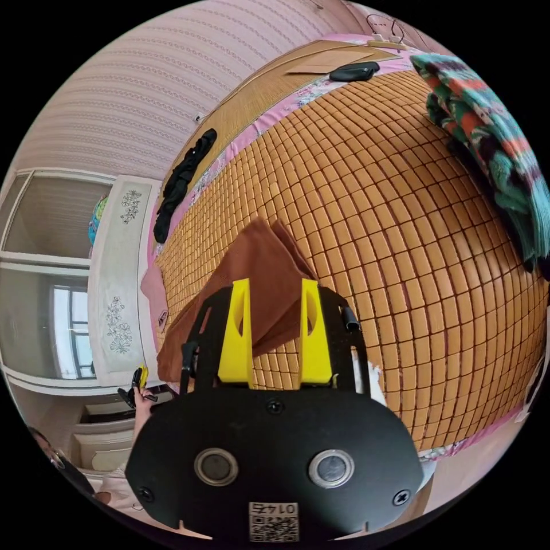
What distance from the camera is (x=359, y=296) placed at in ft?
0.592

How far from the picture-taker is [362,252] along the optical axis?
18.1cm

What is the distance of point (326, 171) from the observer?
0.213 meters

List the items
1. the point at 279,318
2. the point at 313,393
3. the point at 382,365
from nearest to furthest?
1. the point at 313,393
2. the point at 382,365
3. the point at 279,318

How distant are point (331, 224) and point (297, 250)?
2.47 inches

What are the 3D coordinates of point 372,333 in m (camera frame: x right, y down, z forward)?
(0.118, 0.064, 0.165)

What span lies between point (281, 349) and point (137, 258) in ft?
3.926

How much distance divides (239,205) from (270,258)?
0.556 ft

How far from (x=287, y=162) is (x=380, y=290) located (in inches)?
10.78

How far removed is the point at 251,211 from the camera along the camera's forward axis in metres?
0.311

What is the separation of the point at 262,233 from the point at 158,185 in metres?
1.526

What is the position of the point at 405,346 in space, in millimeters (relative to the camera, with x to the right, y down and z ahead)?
(151, 76, 138)

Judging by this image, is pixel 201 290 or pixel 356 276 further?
pixel 201 290

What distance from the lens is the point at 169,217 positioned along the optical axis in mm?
691

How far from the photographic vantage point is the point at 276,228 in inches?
10.22

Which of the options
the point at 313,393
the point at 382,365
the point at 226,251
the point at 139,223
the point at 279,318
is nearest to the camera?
the point at 313,393

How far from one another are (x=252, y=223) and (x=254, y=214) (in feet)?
0.092

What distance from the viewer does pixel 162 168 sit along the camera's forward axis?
1.010 meters

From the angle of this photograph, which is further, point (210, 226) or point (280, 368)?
point (210, 226)

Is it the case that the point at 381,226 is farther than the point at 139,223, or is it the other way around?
the point at 139,223

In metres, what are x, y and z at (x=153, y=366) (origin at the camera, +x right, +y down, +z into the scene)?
(-0.784, 0.572, 0.788)

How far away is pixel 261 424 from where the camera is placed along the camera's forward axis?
0.039 m

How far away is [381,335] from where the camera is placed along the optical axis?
15.8 centimetres
